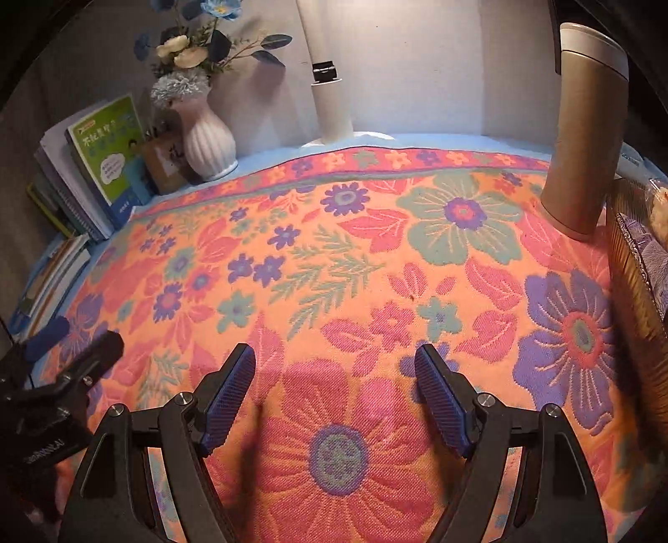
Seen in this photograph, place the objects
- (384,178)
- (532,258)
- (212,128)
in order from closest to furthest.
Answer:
(532,258)
(384,178)
(212,128)

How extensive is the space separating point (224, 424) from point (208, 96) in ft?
1.717

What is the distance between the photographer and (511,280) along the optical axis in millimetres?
147

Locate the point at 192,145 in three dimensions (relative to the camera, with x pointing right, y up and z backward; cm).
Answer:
(-23.4, 22.5, -34.6)

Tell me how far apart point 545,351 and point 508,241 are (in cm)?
9.7

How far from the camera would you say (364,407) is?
0.119 metres

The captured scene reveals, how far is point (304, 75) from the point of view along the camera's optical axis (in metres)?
0.330

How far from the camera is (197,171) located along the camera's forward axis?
15.22 inches

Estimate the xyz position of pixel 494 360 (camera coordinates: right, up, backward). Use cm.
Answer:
(9.2, -4.6, -11.8)

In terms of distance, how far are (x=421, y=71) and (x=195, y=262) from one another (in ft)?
1.405

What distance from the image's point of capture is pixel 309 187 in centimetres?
27.5

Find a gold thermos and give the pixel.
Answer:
[585, 125]

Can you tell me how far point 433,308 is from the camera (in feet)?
0.492

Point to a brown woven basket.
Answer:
(635, 272)

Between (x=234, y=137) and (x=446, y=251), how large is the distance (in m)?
0.451

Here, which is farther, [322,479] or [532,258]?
[532,258]

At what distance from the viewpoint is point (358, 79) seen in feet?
1.059

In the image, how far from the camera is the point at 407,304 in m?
0.155

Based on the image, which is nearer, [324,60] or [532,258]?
[532,258]
